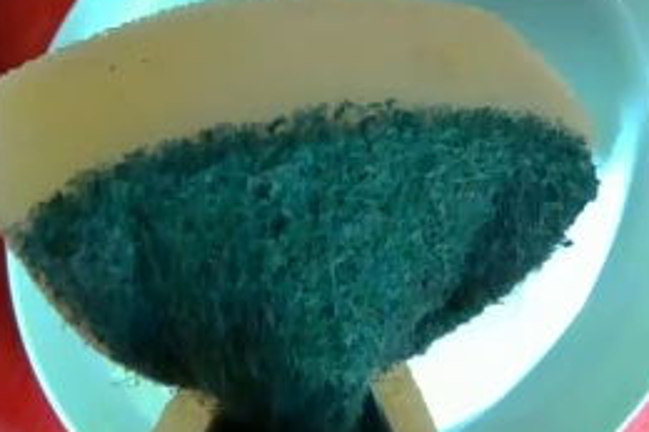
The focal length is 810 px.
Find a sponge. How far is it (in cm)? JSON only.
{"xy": [285, 166], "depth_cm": 6.3}
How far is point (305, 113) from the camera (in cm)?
6.3
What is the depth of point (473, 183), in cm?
6.9
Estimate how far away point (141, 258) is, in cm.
6.6
